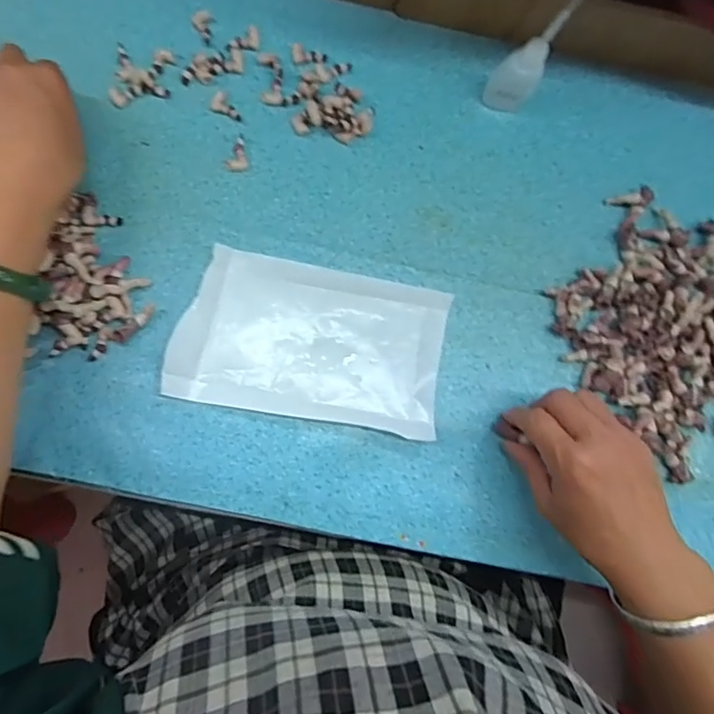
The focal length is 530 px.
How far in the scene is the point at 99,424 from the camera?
37.4 cm

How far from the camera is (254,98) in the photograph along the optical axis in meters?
0.41

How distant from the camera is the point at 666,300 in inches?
17.23

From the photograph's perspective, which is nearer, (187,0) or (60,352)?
(60,352)

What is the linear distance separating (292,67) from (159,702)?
0.43 metres

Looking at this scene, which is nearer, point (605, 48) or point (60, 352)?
point (60, 352)

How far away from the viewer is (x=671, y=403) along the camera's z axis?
42.3 centimetres

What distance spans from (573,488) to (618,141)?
0.30m

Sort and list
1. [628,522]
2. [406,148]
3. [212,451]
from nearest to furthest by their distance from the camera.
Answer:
[628,522]
[212,451]
[406,148]

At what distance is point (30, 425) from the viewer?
367 millimetres

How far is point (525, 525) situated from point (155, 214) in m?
0.37

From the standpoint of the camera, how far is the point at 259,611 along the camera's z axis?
0.29m

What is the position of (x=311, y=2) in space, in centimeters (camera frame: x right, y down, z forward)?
(-3.9, -29.2, 42.9)

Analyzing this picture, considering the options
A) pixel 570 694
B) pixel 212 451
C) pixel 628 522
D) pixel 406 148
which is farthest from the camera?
pixel 406 148

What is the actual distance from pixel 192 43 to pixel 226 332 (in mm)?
235

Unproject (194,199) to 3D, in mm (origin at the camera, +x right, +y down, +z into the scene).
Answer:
(-128, -123, 403)

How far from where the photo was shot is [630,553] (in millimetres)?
339

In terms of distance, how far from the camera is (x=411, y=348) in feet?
1.36

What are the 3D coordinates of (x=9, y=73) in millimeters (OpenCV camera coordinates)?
(-216, -175, 307)

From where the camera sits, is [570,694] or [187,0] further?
[187,0]

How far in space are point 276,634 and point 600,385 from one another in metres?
0.30

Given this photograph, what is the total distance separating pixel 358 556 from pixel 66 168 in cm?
33.6

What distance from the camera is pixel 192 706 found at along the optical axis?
9.04 inches
